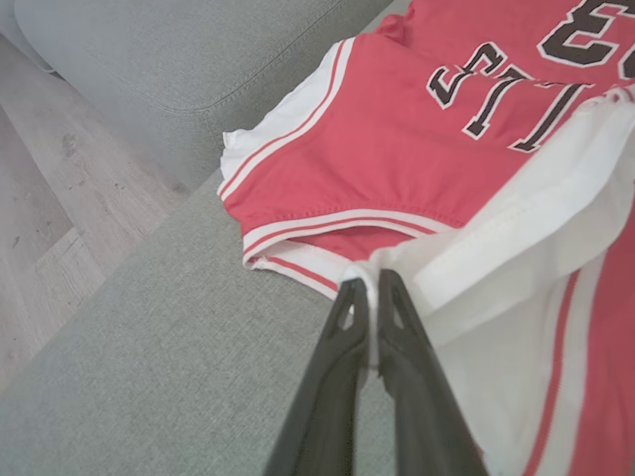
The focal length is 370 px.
nearer the camera? the spot at column 74, row 60 or the spot at column 575, row 441
Format: JSON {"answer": "spot at column 575, row 441"}
nearer the camera? the spot at column 70, row 365 or the white sleeve at column 532, row 213
Format: JSON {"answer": "white sleeve at column 532, row 213"}
nearer the camera? the spot at column 13, row 121 or the spot at column 510, row 252
Format: JSON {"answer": "spot at column 510, row 252"}
nearer the camera? the spot at column 418, row 346 or the spot at column 90, row 65
Format: JSON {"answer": "spot at column 418, row 346"}
How much is the distance from the spot at column 13, row 121 to the white sleeve at column 532, row 213 (centimetres)? Format: JSON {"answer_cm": 186.4}
